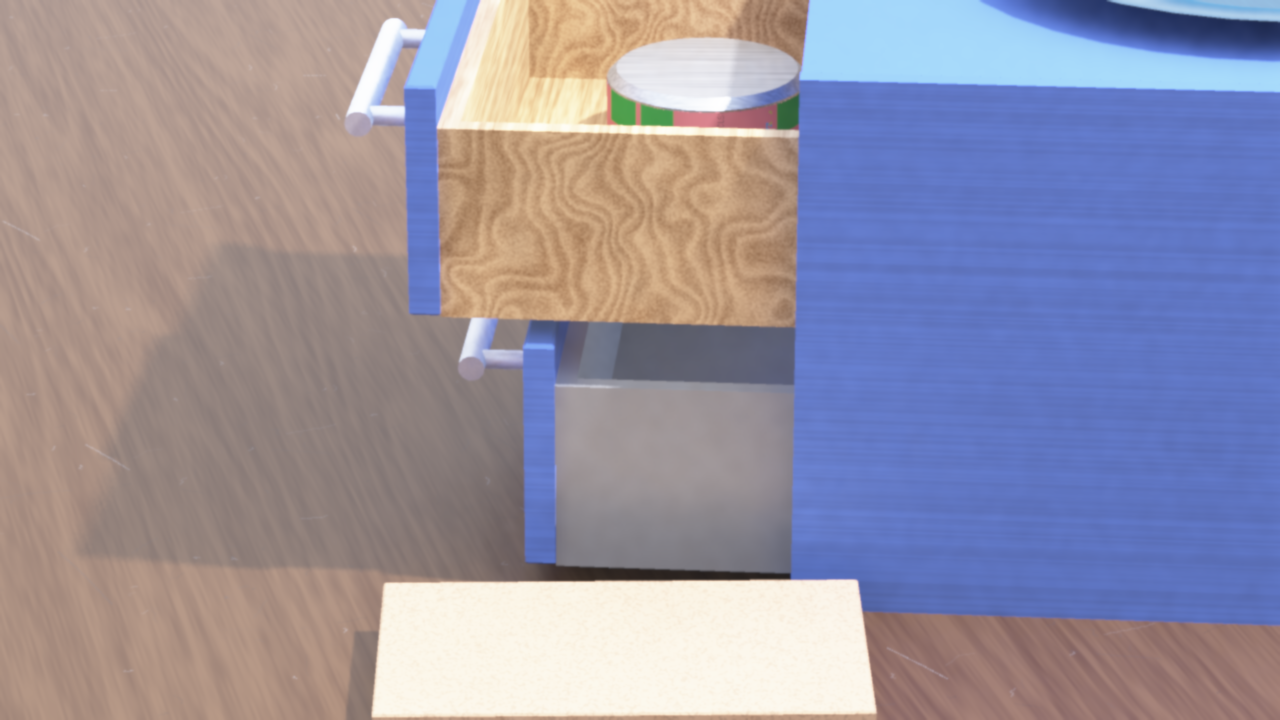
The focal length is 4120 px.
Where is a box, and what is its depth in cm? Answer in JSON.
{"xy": [623, 651], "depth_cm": 153.3}
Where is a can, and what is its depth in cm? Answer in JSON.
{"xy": [705, 86], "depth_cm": 172.0}
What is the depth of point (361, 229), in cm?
198.2
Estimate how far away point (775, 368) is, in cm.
180.0
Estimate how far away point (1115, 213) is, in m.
1.537
